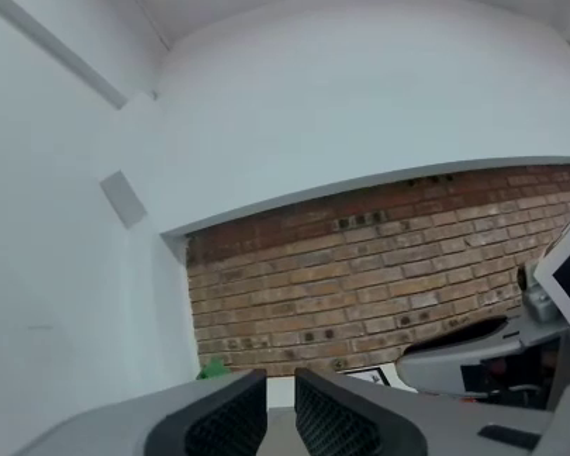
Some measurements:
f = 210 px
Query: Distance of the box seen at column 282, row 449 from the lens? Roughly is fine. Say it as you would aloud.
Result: nine inches
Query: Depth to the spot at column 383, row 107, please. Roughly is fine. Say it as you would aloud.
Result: thirty-one inches
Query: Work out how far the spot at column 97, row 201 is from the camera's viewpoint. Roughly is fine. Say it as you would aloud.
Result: twenty-eight inches
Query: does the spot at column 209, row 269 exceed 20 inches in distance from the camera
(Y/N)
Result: Y
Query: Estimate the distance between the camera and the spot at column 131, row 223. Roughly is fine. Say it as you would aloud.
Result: thirty-two inches
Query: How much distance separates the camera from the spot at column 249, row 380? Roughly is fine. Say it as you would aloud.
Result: three inches
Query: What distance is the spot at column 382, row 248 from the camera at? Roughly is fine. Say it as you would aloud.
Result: thirty-one inches
